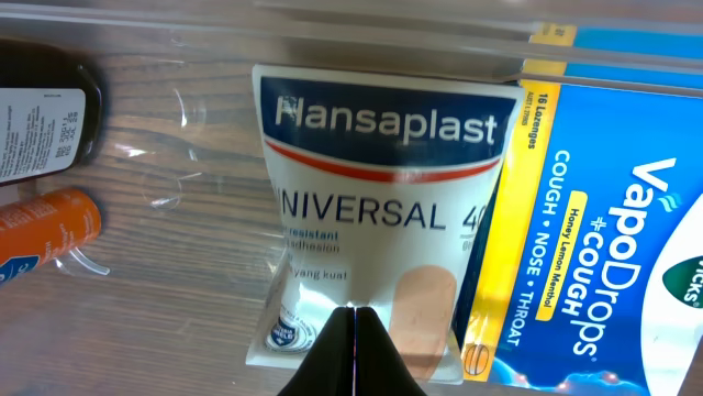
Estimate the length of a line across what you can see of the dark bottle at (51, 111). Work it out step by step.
Actual size ≈ 4.9 cm
Edges: (51, 47), (51, 173)
Size in pixels = 173 - 47 = 126 px
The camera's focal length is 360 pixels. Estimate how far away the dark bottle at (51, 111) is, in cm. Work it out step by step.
Distance = focal length × actual size / size in pixels = 360 × 4.9 / 126 = 14.0 cm
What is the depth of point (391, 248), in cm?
11.3
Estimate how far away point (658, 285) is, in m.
0.116
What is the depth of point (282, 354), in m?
0.118
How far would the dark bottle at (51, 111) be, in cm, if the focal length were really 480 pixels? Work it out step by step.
Distance = focal length × actual size / size in pixels = 480 × 4.9 / 126 = 18.7 cm
